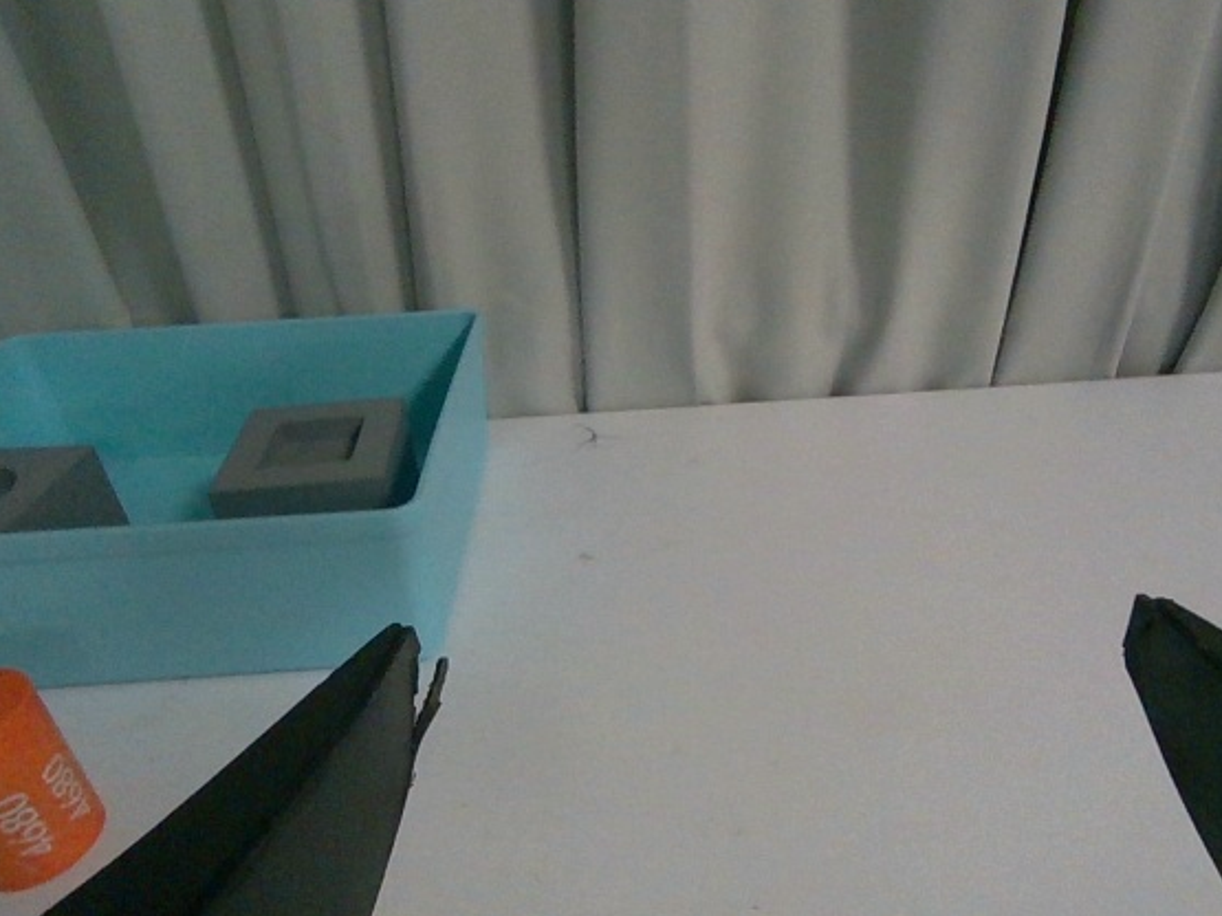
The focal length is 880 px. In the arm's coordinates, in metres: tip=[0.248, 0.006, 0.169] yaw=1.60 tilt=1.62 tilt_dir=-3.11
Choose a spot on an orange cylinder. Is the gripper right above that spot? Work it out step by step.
Orange cylinder: at (16, 782)
Spot straight below the gripper: below the picture
Offset right in the picture ~ -0.265 m
Offset up in the picture ~ 0.154 m
Picture right, in the arm's axes = (cos(yaw), sin(yaw)) = (cos(1.60), sin(1.60)) = (-0.029, 1.000)
Picture up, in the arm's axes = (-sin(yaw), cos(yaw)) = (-1.000, -0.029)
Move = offset right * picture right + offset up * picture up = -0.265 * (-0.029, 1.000) + 0.154 * (-1.000, -0.029) = (-0.146, -0.269) m
Goal = tip + move = (0.248, 0.006) + (-0.146, -0.269) = (0.102, -0.263) m
Distance to move = sqrt((-0.146)**2 + (-0.269)**2) = 0.306 m
Lined up (within 0.02 m)? 0.306 >= 0.02, so no
